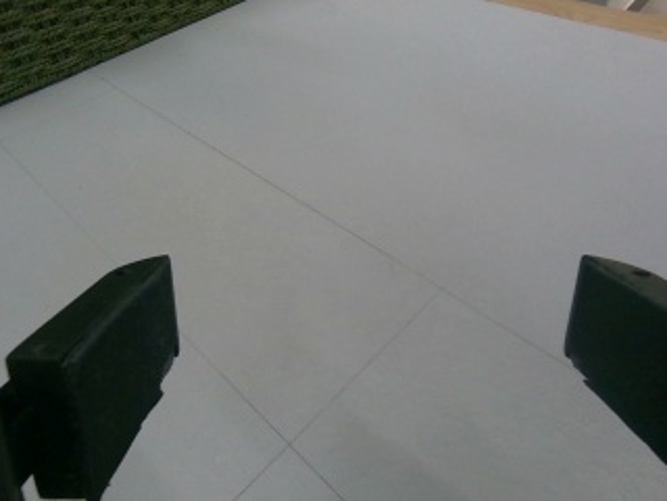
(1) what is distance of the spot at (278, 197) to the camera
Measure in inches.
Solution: ~10.0in
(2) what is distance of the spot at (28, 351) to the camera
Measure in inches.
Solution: ~2.4in
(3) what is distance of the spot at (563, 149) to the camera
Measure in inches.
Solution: ~10.4in
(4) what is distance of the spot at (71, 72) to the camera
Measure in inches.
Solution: ~14.5in
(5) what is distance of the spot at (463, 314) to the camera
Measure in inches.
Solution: ~7.7in
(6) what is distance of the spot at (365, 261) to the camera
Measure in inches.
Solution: ~8.6in
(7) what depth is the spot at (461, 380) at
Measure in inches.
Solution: ~6.9in
